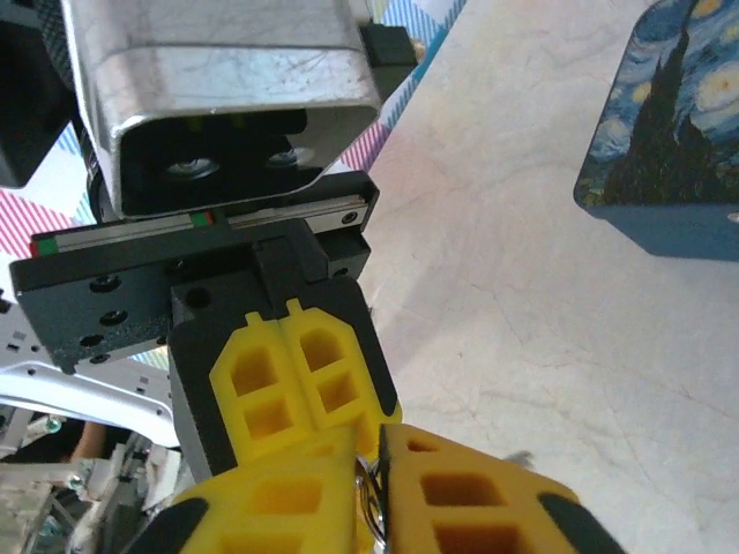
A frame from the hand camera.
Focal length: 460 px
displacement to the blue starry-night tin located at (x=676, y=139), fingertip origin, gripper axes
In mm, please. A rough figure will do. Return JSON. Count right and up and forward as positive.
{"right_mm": 146, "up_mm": 38, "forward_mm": 153}
